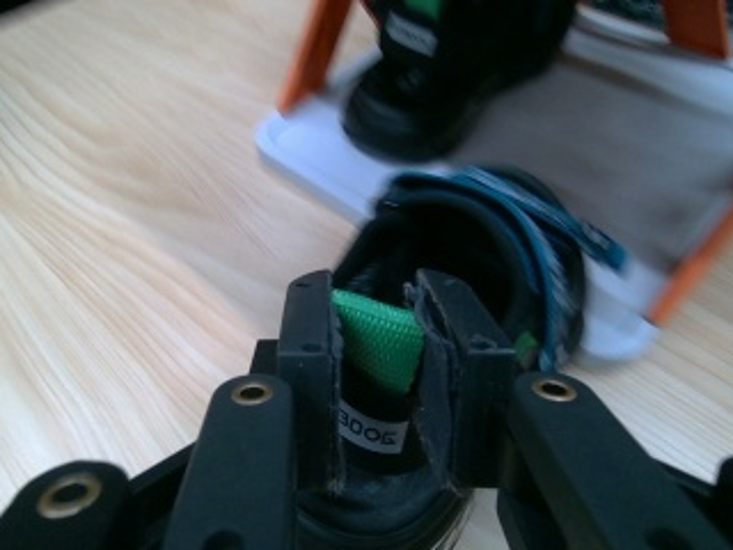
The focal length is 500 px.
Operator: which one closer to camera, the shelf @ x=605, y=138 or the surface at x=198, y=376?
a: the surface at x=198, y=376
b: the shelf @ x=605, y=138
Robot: a
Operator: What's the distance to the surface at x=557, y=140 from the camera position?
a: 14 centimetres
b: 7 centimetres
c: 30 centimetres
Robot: c
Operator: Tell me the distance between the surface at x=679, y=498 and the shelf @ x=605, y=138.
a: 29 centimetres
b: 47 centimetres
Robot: a
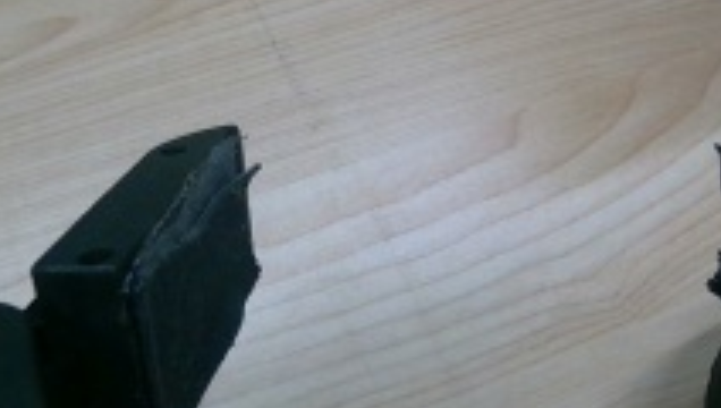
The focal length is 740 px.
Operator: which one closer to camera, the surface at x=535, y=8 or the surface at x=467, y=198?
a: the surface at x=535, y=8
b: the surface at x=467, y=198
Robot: b
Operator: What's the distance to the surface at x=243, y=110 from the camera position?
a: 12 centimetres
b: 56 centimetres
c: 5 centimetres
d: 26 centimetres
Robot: d
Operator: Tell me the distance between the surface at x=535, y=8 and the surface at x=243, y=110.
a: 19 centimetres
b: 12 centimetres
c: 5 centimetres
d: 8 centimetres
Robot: b
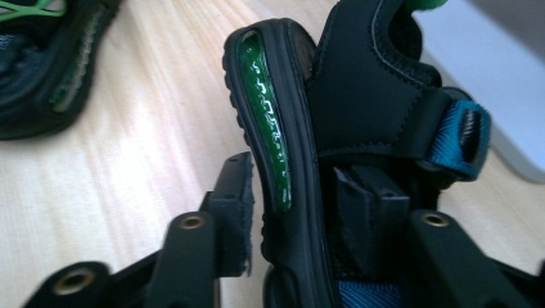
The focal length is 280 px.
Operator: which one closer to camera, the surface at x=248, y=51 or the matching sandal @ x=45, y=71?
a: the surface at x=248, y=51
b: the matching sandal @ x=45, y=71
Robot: a
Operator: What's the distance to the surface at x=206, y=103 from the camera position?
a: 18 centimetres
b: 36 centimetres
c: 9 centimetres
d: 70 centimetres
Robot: a
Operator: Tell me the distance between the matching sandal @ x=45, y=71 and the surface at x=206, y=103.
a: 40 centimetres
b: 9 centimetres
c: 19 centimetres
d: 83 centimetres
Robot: b
